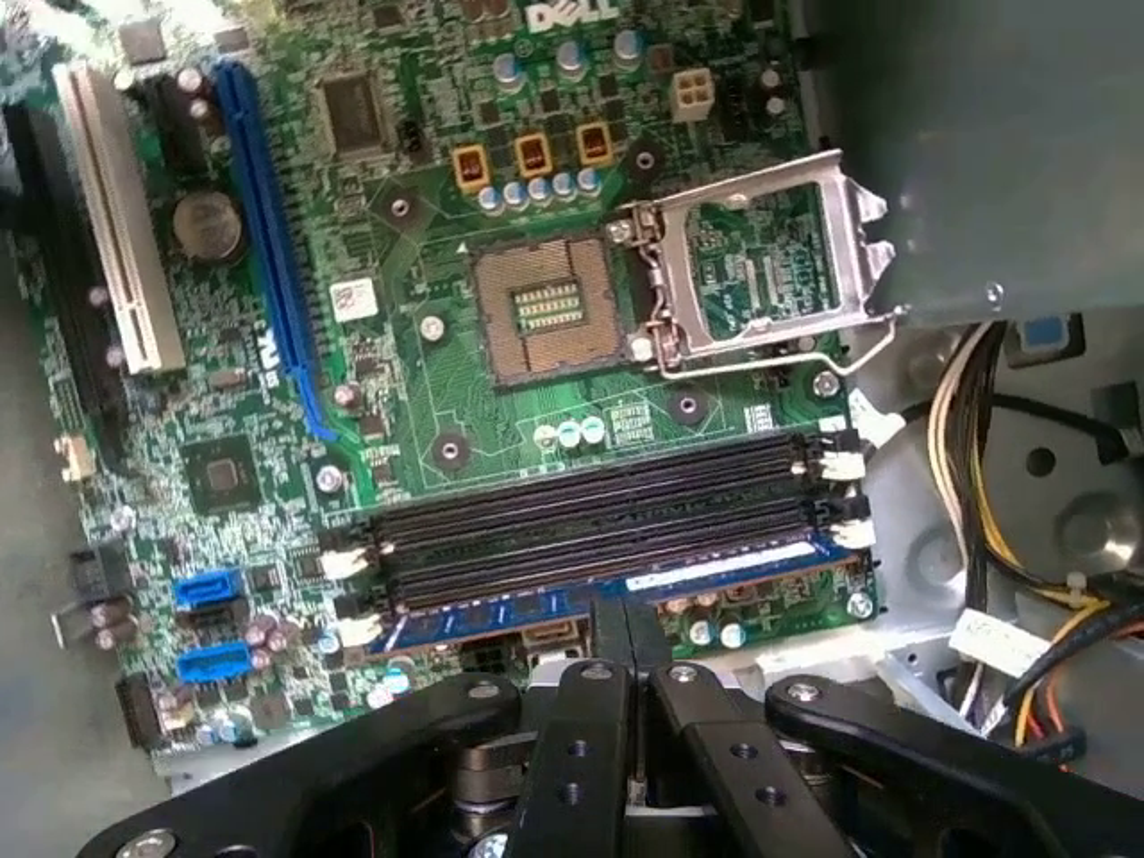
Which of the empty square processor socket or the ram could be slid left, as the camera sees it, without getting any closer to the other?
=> The empty square processor socket.
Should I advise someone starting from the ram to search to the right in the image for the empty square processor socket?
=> No.
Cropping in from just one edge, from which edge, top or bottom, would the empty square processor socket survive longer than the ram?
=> Bottom.
